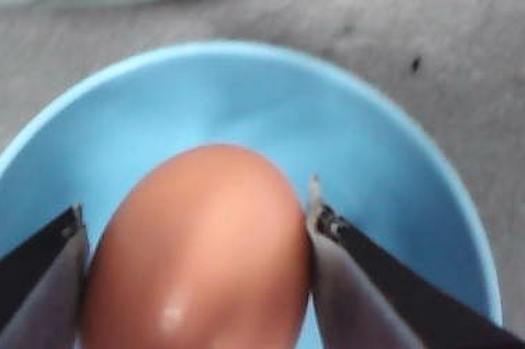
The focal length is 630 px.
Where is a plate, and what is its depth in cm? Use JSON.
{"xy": [279, 102], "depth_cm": 16.4}
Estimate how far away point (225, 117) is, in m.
0.17
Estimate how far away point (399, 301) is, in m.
0.09
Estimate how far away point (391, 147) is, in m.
0.15
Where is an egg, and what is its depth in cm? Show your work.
Location: (197, 277)
Opposite edges: (86, 292), (307, 292)
Size in the image = 307 − 86 = 221 px
True size ≈ 3.9 cm
Depth = focal length × true size / size in the image = 630 × 3.9 / 221 = 11.1 cm
